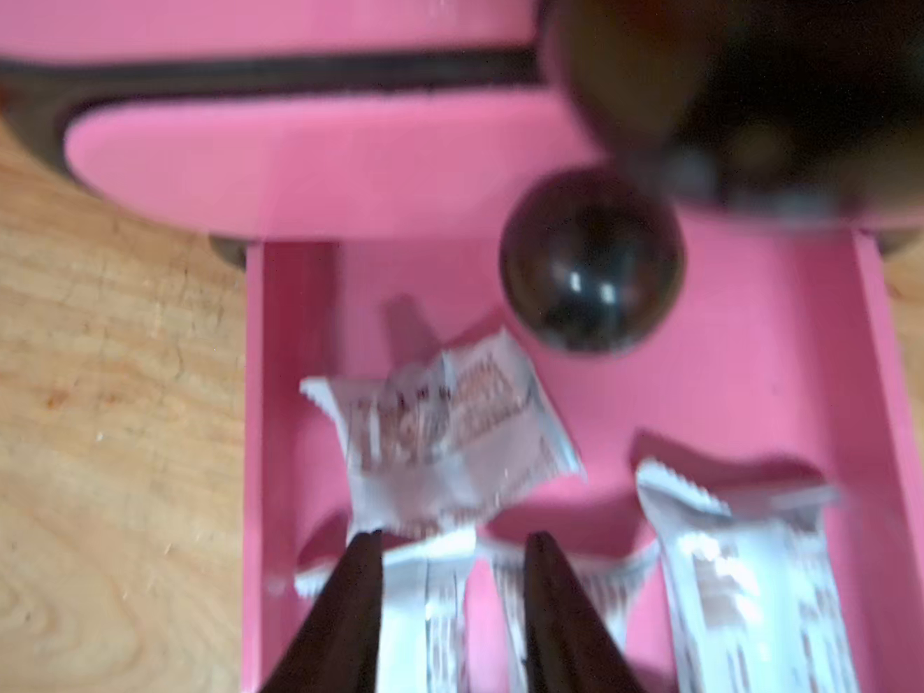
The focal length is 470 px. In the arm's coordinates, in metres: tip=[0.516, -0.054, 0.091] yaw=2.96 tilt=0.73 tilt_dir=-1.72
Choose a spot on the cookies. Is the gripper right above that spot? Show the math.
Cookies: pixel (456, 447)
Where the gripper would land: (448, 512)
Gap right in the image ≈ 0.003 m
Gap up in the image ≈ 0.018 m
Image right, in the arm's axes = (cos(yaw), sin(yaw)) = (cos(2.96), sin(2.96)) = (-0.984, 0.181)
Image up, in the arm's axes = (-sin(yaw), cos(yaw)) = (-0.181, -0.984)
Move = gap right · image right + gap up · image up = 0.003 · (-0.984, 0.181) + 0.018 · (-0.181, -0.984) = (-0.006, -0.017) m
Target = tip + move = (0.516, -0.054) + (-0.006, -0.017) = (0.510, -0.071) m
Distance to move = √((-0.006)² + (-0.017)²) = 0.018 m
Lined up (within 0.02 m)? 0.018 < 0.02, so yes
